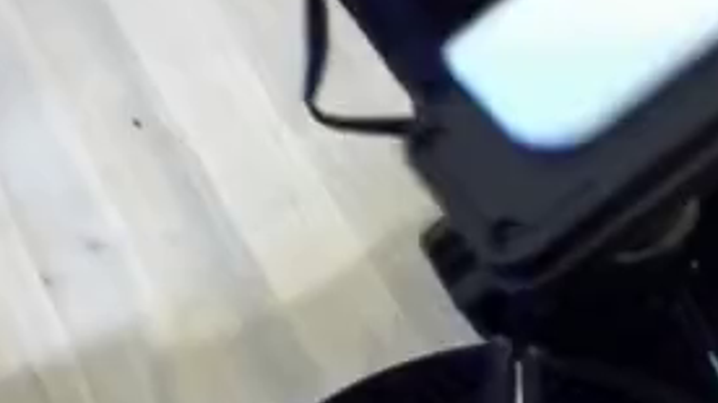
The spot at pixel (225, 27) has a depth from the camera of 510 millimetres.
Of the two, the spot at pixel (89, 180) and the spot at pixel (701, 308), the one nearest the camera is the spot at pixel (701, 308).
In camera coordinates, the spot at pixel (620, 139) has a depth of 112 millimetres.
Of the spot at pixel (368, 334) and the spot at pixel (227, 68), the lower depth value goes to the spot at pixel (368, 334).
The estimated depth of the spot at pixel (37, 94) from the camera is 524 millimetres.
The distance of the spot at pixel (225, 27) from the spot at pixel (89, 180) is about 103 millimetres.
